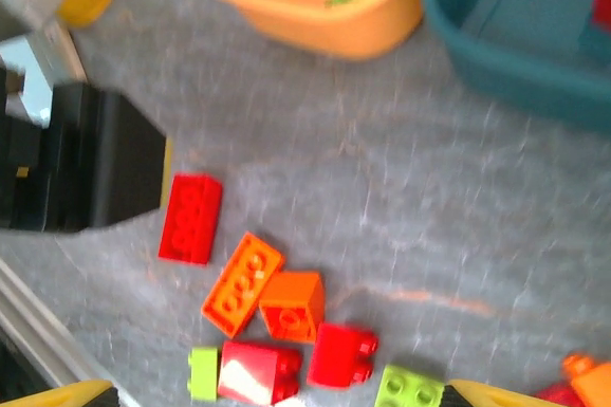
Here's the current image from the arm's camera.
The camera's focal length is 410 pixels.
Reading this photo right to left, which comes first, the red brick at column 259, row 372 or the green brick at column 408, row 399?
the green brick
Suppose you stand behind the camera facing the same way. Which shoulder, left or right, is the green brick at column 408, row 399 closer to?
right
